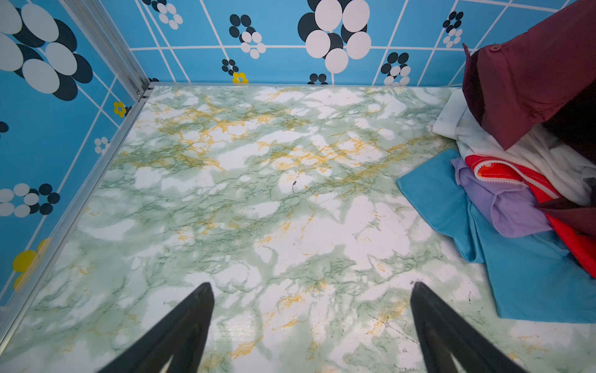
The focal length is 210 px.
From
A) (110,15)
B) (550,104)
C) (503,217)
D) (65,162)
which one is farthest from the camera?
(110,15)

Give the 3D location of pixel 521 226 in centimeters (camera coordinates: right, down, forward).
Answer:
(30.1, 7.0, 29.5)

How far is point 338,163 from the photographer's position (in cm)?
38.2

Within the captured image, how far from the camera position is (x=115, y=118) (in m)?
0.459

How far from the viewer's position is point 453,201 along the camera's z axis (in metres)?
0.342

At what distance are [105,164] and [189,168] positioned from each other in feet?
0.507

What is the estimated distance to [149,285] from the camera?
269 millimetres

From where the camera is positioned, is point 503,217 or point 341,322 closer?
point 341,322

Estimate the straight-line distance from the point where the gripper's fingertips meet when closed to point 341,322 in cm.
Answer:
20.5

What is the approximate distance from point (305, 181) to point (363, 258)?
0.144 m

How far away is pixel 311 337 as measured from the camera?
0.813 feet

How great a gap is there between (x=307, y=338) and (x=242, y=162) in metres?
0.268

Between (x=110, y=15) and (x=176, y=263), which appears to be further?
(x=110, y=15)

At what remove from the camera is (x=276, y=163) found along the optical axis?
1.240 feet

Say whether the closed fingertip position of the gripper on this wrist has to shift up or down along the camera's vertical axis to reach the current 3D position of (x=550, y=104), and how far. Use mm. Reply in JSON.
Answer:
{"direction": "up", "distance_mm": 124}

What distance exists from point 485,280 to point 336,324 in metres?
0.214

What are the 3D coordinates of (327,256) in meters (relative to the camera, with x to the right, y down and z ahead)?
(0.026, 0.109, 0.296)

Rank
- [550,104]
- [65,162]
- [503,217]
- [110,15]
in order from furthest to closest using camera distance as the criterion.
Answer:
[110,15] > [65,162] > [503,217] > [550,104]

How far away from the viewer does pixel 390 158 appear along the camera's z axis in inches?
15.42

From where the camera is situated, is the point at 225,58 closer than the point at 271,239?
No

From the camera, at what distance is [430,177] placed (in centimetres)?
36.7

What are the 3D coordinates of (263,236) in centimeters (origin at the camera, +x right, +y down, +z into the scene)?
(-6.8, 8.5, 30.8)

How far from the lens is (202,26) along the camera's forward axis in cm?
42.8

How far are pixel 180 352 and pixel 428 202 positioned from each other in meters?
0.360

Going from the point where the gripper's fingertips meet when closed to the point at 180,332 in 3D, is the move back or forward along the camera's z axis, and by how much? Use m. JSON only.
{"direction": "back", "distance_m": 0.019}

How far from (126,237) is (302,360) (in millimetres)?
286

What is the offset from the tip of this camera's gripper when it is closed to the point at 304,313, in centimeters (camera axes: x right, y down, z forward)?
(-0.5, 11.1, 16.6)
